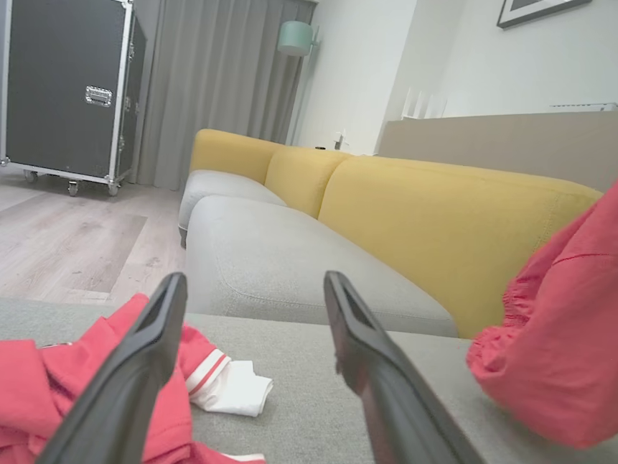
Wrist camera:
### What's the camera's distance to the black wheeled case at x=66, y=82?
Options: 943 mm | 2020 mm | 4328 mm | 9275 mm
2020 mm

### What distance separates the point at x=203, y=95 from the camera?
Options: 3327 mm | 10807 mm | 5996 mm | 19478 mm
3327 mm

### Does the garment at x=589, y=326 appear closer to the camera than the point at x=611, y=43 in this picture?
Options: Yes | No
Yes

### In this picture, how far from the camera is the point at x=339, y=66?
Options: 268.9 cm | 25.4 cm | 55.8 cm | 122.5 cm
268.9 cm

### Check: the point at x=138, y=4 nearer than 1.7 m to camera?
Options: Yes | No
No

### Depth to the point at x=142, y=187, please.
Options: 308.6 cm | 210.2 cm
308.6 cm

